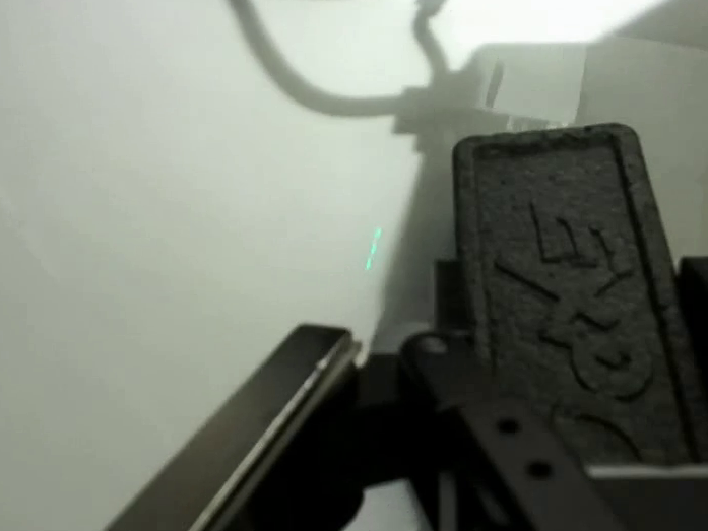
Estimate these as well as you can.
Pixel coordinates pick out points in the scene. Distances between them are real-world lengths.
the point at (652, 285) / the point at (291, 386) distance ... 8.3 cm
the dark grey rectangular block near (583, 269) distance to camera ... 15.7 cm
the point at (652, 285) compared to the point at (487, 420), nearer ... the point at (487, 420)
